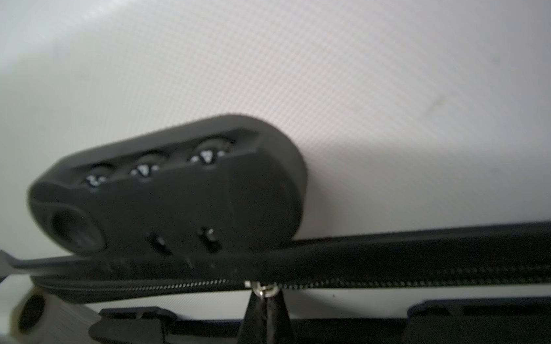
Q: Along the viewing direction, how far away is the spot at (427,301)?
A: 9 centimetres.
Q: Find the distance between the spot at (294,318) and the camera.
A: 7 centimetres.
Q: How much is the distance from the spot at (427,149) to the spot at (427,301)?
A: 7 centimetres.
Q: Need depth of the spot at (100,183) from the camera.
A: 6 centimetres.
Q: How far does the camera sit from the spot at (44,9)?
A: 5 centimetres.
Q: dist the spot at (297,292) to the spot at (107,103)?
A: 9 centimetres.
